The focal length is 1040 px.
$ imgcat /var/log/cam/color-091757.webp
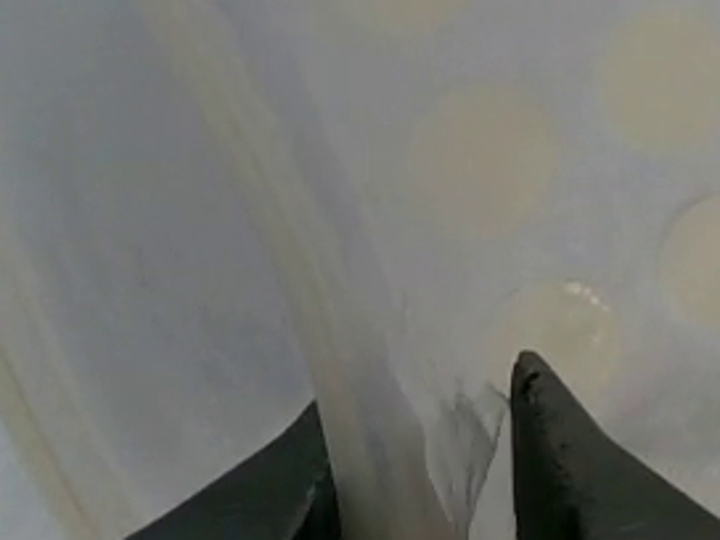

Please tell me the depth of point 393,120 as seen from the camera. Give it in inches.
8.3 inches

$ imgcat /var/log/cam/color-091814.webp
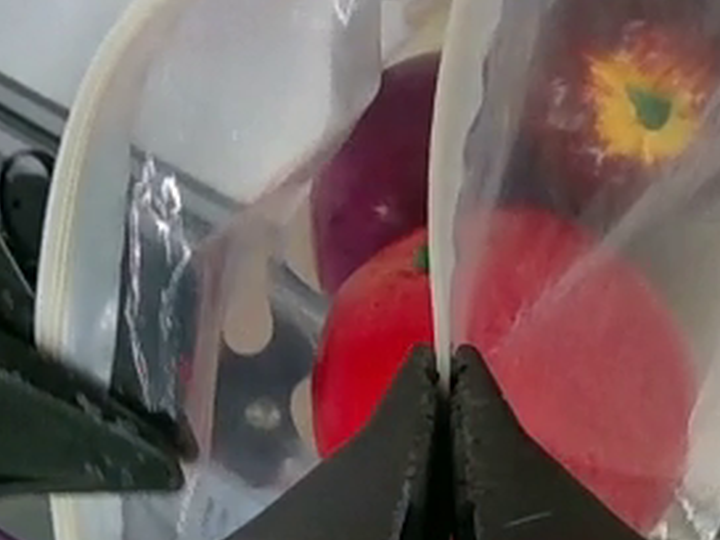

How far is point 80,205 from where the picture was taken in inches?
7.2 inches

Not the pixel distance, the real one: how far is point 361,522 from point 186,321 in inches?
4.8 inches

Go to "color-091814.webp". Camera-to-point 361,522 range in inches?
3.3 inches

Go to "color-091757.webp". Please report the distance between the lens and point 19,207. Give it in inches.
7.9 inches

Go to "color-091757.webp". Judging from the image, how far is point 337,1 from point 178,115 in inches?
1.5 inches

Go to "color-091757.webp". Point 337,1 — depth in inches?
8.2 inches

